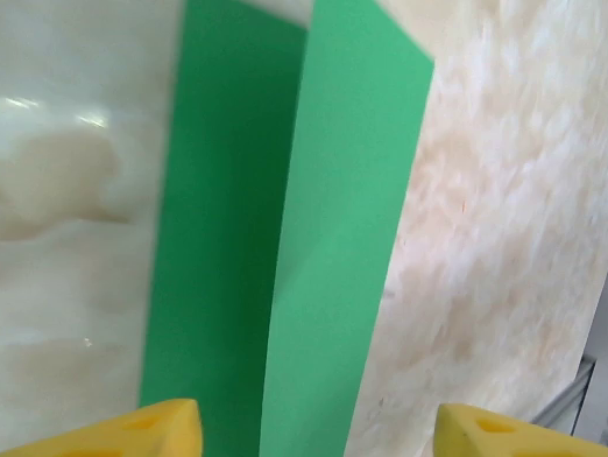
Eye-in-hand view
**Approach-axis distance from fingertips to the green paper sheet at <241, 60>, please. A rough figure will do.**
8 cm

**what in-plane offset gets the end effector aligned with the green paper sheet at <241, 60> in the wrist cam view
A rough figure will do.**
left by 2 cm / up by 6 cm

